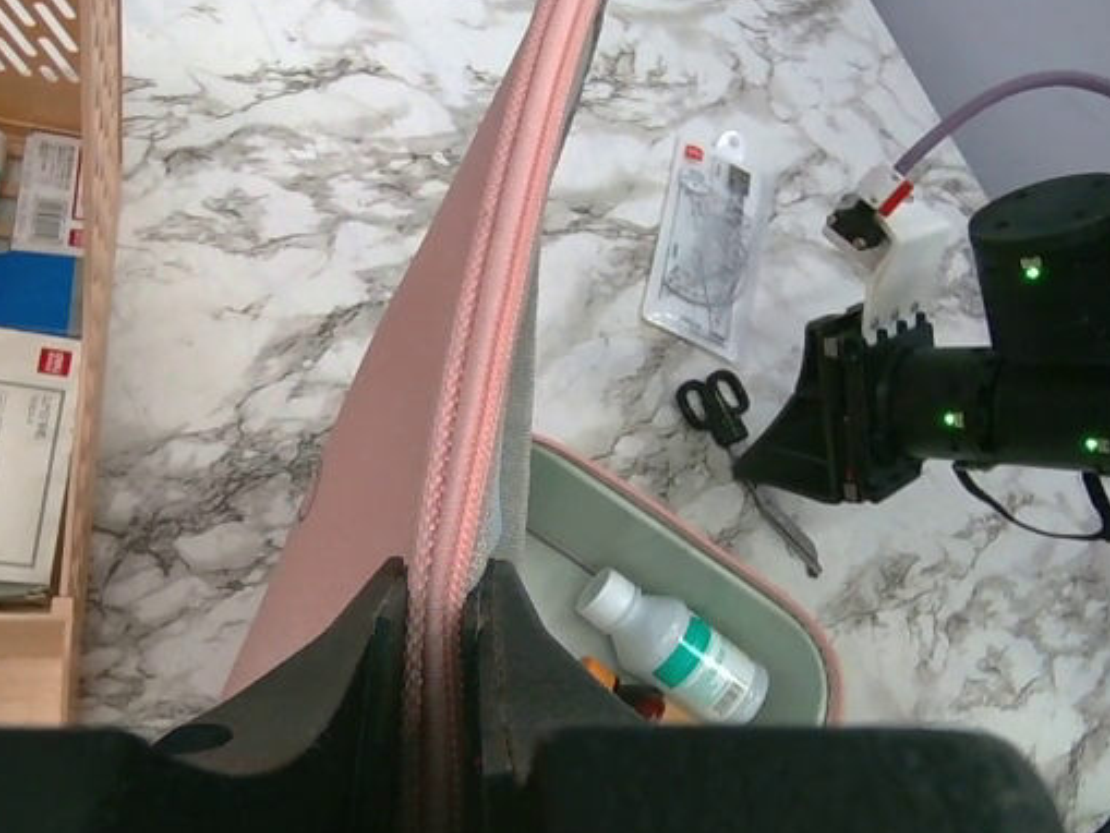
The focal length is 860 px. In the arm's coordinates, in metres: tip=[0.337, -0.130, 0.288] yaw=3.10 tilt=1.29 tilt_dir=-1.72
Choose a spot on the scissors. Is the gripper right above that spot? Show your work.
Scissors: at (712, 404)
Spot straight below the gripper: (444, 577)
Error right in the picture ≈ 0.264 m
Error up in the picture ≈ 0.205 m
Picture right, in the arm's axes = (cos(yaw), sin(yaw)) = (cos(3.10), sin(3.10)) = (-0.999, 0.042)
Picture up, in the arm's axes = (-sin(yaw), cos(yaw)) = (-0.042, -0.999)
Move = error right × picture right + error up × picture up = 0.264 × (-0.999, 0.042) + 0.205 × (-0.042, -0.999) = (-0.272, -0.194) m
Target = tip + move = (0.337, -0.130) + (-0.272, -0.194) = (0.065, -0.324) m
Distance to move = √((-0.272)² + (-0.194)²) = 0.334 m
Lined up (within 0.02 m)? 0.334 ≥ 0.02, so no
